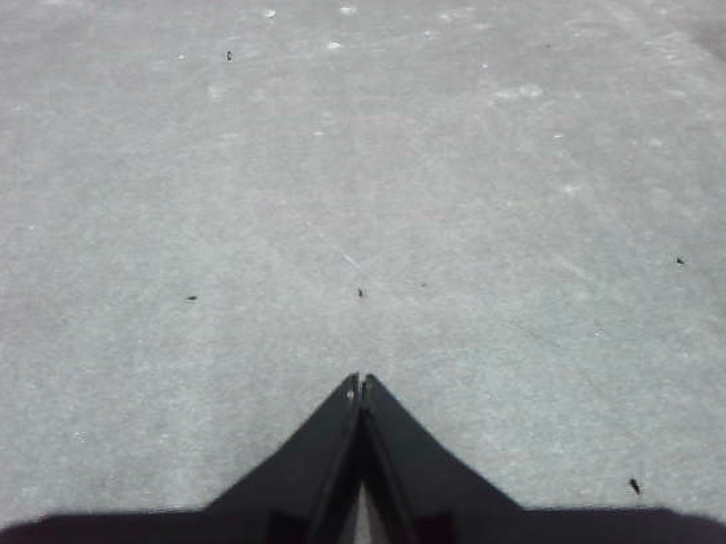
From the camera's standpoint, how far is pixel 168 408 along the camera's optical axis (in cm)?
21.7

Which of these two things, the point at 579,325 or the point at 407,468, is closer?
the point at 407,468

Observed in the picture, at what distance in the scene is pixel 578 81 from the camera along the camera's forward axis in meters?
0.408

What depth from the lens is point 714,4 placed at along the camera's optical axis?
510 mm

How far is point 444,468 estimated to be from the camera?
0.089 metres

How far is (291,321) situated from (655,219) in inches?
7.33

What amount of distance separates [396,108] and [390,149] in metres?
0.048

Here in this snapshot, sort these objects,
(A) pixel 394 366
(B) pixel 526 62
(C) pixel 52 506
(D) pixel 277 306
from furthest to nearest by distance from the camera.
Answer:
(B) pixel 526 62 > (D) pixel 277 306 > (A) pixel 394 366 > (C) pixel 52 506

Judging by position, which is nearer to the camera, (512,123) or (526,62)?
(512,123)

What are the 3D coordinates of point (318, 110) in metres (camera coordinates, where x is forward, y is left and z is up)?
(0.378, 0.028, 0.102)

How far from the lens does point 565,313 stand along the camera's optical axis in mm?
251

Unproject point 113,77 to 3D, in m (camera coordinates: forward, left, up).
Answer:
(0.411, 0.170, 0.133)

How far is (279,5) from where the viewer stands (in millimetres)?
508

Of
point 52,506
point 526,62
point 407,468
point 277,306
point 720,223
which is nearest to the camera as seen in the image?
point 407,468

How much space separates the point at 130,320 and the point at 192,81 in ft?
0.719

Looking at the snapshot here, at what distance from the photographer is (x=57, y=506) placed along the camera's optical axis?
0.191 meters

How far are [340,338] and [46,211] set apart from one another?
0.171 meters

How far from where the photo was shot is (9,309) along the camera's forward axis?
0.253m

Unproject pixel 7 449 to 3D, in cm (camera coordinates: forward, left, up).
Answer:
(20.5, 12.1, -6.1)

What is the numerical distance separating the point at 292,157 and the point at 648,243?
189mm

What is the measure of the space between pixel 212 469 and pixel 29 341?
10.0 cm

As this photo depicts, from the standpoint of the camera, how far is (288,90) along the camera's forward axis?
1.306ft
